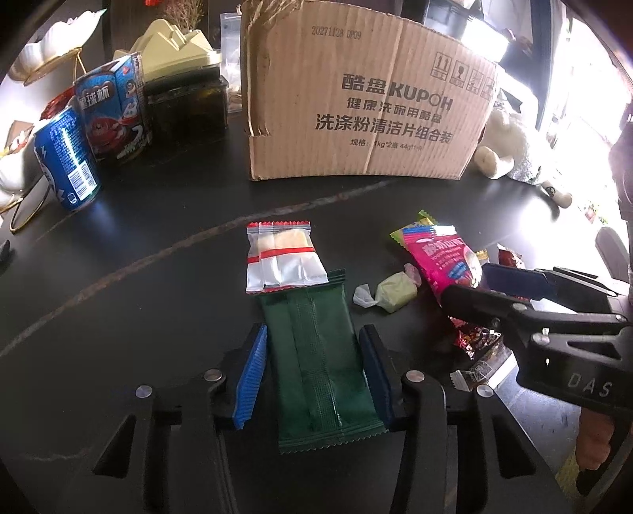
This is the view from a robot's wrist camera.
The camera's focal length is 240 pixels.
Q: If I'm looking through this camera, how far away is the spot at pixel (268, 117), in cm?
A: approx. 14.2 centimetres
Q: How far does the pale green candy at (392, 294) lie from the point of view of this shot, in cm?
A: approx. 13.8 centimetres
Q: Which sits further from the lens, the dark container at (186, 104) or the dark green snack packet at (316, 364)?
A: the dark container
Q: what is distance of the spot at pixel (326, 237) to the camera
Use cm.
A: approx. 16.9 centimetres
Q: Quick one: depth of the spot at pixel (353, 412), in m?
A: approx. 0.099 metres
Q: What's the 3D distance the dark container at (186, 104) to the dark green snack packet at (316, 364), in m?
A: approx. 0.300 metres
